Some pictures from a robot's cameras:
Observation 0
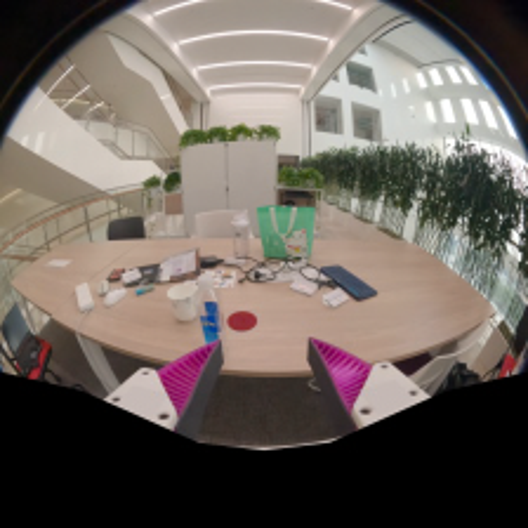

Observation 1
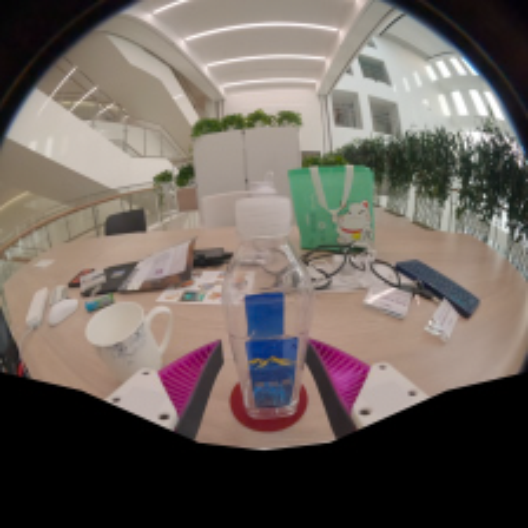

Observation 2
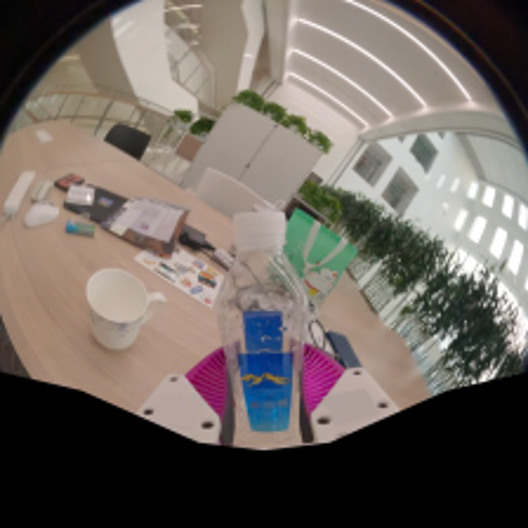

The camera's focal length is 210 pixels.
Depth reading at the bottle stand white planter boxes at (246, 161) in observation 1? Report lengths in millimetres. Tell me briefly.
Roughly 2807 mm from the viewpoint.
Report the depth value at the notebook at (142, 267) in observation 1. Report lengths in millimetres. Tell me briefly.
That's 541 mm.
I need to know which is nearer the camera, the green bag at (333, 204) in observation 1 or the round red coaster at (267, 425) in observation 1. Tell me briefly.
The round red coaster, it seems.
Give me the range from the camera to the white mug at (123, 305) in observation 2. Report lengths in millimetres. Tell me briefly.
237 mm or so.
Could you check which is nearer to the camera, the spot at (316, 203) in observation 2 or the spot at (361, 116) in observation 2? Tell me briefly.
The spot at (316, 203) in observation 2 is nearer.
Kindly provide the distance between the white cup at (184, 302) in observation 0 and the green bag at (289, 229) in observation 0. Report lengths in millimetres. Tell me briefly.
About 604 mm, straight-line.
